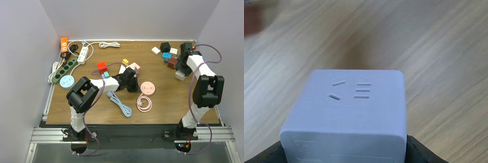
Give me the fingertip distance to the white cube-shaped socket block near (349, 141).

approx. 35 mm

